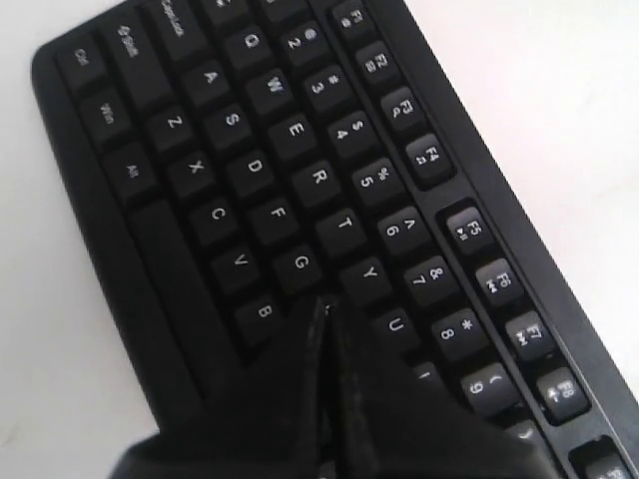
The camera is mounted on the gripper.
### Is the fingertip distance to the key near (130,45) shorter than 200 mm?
yes

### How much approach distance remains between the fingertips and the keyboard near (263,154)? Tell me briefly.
Something like 70 mm.

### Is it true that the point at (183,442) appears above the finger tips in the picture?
No.

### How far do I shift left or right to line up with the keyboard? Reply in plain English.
20 mm to the left to line up with the keyboard.

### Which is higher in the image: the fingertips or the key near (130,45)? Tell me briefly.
The key near (130,45) is higher in the image.

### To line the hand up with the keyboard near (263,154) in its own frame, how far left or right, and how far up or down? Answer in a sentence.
The alignment correction needed for the keyboard near (263,154) in gripper coordinates is 20 mm to the left and 35 mm up.

